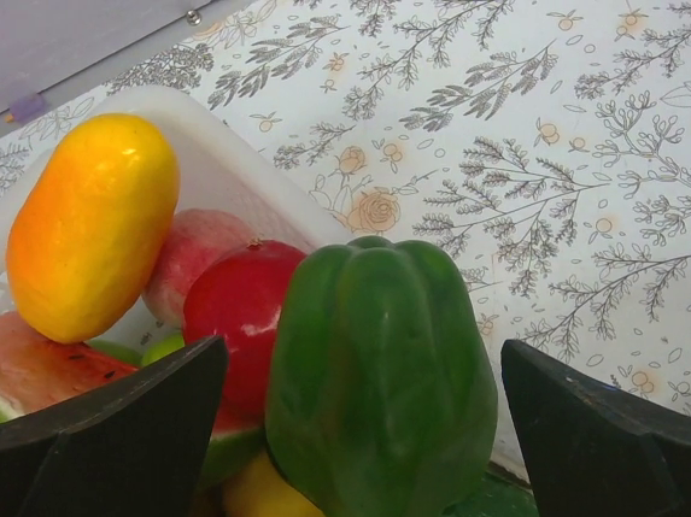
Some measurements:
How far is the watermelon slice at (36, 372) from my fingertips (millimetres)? 148 mm
